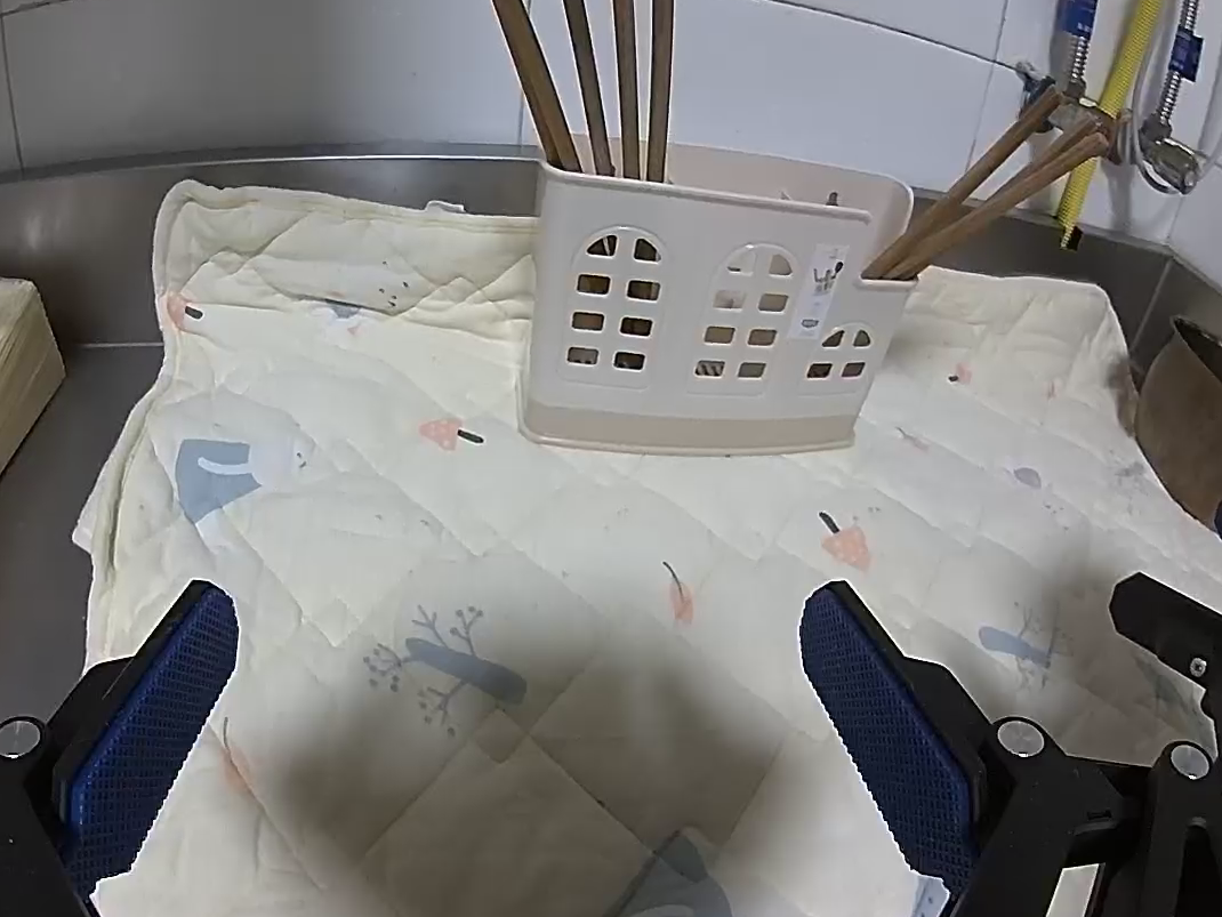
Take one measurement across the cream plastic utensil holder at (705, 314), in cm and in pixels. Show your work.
Physical span ≈ 15.4 cm
Edge pixels: (706, 453), (735, 152)
Span in pixels = √((735 − 706)² + (453 − 152)²) = 302 px
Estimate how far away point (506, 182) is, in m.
0.379
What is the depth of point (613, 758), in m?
0.220
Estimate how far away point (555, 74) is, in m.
0.376
